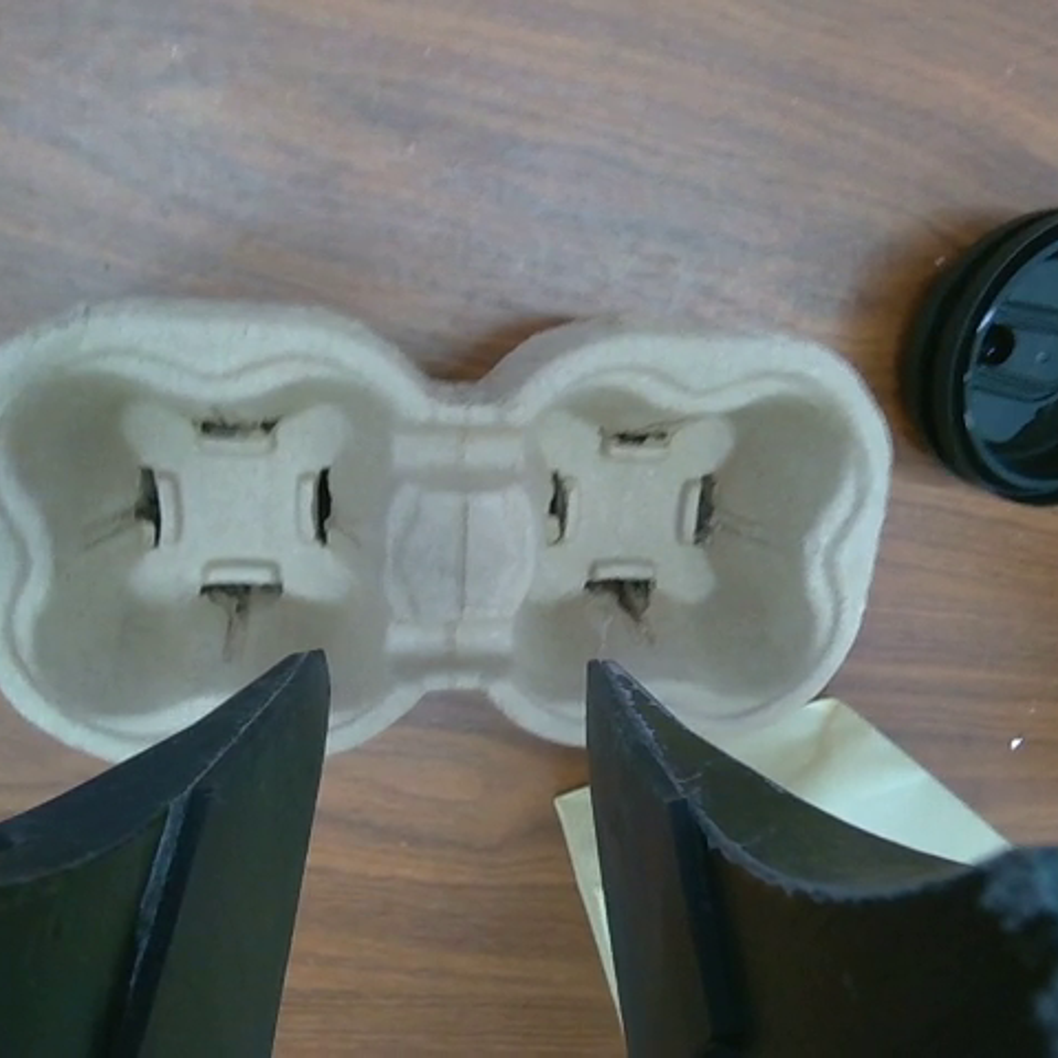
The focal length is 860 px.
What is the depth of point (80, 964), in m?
0.060
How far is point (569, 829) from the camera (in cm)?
31.2
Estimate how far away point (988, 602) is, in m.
0.317
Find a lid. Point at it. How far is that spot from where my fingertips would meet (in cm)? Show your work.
Where the fingertips would meet: pixel (453, 678), depth ≈ 14.8 cm
Lid: pixel (1048, 380), depth ≈ 27.3 cm
Forward = object depth - fingertip depth = 27.3 - 14.8 = 12.5 cm
Right of the fingertips ≈ 18.3 cm
Down from the fingertips ≈ -7.4 cm
Straight-line distance = √(forward² + right² + down²) = √(12.5² + 18.3² + (-7.4)²) = 23.4 cm
